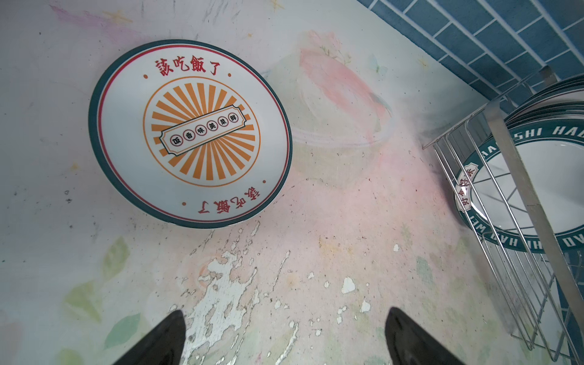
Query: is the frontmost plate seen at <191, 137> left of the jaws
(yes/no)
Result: yes
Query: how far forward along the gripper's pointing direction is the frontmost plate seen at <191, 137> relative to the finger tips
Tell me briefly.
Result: The frontmost plate seen at <191, 137>: 15.4 cm.
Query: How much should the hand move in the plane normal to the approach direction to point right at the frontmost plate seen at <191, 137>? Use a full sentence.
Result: The gripper should go 9.2 cm to the left and 4.6 cm up.
